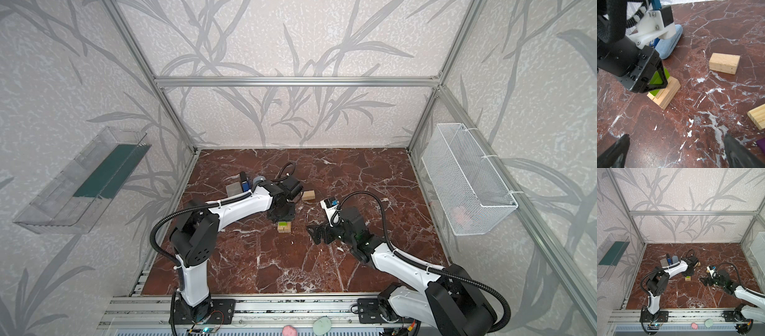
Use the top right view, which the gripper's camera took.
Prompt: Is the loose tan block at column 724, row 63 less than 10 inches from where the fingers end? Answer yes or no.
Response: Yes.

